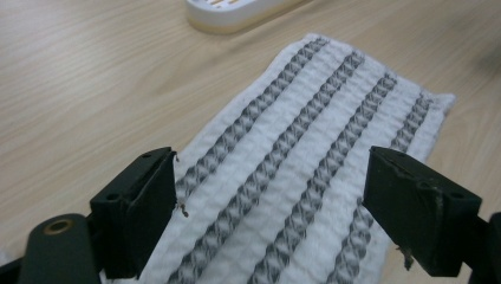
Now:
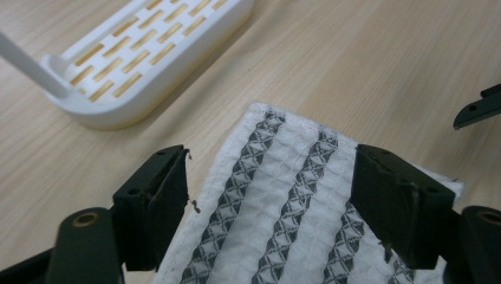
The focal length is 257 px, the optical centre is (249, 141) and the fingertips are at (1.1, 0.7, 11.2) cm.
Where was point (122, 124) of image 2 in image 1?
[222, 27]
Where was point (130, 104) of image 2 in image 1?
[236, 12]
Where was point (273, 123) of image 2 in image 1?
[320, 43]
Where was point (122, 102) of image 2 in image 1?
[231, 8]
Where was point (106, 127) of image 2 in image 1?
[211, 27]
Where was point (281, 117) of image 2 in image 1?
[327, 41]
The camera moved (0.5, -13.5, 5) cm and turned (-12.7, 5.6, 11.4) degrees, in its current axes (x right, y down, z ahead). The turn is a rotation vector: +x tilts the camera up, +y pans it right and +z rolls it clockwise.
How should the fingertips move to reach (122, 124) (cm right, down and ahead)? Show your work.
In image 1: (222, 27)
Lens distortion: small
Corrected for the turn = (222, 27) rotated by (12.7, -5.6, -11.4) degrees = (159, -41)
Disparity in y = -41 - 124 = -165 px
Pixels from centre = -41 - 141 = -182 px
Depth = (focal length · move down - pixels from centre · move ahead) / disparity = (257 · (-13.5) - (-182) · 5) / (-165) = (-3469.5 - (-910)) / (-165) = -2559.5 / (-165) = 15.5 cm
Right of the camera = (x - centre x) · depth / focal length = (122 - 249) · 15.5 / 257 = -7.7 cm
Down from the camera = (y - centre y) · depth / focal length = (124 - 141) · 15.5 / 257 = -1.0 cm
Offset = (right, down, depth) - fingertips = (-7.7, -1.0, 15.5) - (1.1, 0.7, 11.2) = (-8.8, -1.7, 4.3) cm
Would closing now pinch that exact spot? no
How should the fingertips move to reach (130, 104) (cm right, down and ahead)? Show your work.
In image 1: (236, 12)
Lens distortion: small
Corrected for the turn = (236, 12) rotated by (12.7, -5.6, -11.4) degrees = (171, -63)
Disparity in y = -63 - 104 = -167 px
Pixels from centre = -63 - 141 = -204 px
Depth = (focal length · move down - pixels from centre · move ahead) / disparity = (257 · (-13.5) - (-204) · 5) / (-167) = (-3469.5 - (-1020)) / (-167) = -2449.5 / (-167) = 14.7 cm
Right of the camera = (x - centre x) · depth / focal length = (130 - 249) · 14.7 / 257 = -6.8 cm
Down from the camera = (y - centre y) · depth / focal length = (104 - 141) · 14.7 / 257 = -2.1 cm
Offset = (right, down, depth) - fingertips = (-6.8, -2.1, 14.7) - (1.1, 0.7, 11.2) = (-7.9, -2.8, 3.5) cm
Would closing now pinch that exact spot? no
